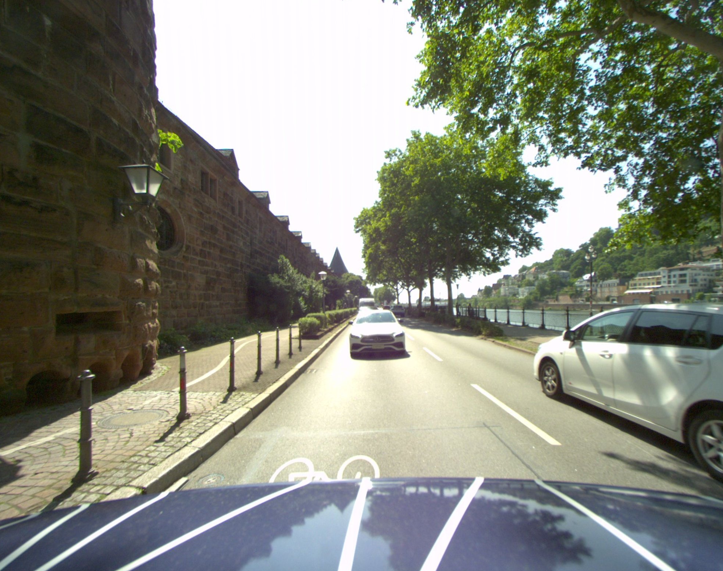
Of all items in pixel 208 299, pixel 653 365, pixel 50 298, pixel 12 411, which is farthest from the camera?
pixel 208 299

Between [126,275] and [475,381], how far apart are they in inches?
289

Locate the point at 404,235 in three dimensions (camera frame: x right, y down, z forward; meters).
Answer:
(4.03, -4.64, 31.98)

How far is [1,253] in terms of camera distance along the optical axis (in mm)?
4239

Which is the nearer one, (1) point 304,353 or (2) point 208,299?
(1) point 304,353

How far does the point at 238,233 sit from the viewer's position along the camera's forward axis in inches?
803

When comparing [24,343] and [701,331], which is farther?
[24,343]

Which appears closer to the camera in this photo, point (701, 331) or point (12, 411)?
point (701, 331)

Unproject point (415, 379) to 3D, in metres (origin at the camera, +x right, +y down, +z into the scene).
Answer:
(1.29, 2.25, 7.85)

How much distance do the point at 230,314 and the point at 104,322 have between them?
13456 mm

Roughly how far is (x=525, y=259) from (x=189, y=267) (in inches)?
1143

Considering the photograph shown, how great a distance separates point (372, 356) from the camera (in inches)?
437

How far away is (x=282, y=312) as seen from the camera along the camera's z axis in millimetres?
23234

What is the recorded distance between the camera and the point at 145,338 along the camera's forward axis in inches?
261

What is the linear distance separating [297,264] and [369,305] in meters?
9.84

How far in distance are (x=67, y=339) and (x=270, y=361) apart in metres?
4.90

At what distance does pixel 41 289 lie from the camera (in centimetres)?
459

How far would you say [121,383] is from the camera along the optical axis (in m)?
6.02

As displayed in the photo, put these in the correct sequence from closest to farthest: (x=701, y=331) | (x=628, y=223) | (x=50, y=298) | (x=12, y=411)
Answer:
1. (x=701, y=331)
2. (x=12, y=411)
3. (x=50, y=298)
4. (x=628, y=223)

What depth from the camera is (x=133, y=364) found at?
20.0 feet

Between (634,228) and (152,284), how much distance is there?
14227 millimetres

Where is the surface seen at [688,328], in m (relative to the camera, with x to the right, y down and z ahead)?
(3.32, 0.44, 3.32)

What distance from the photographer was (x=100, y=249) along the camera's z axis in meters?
5.48
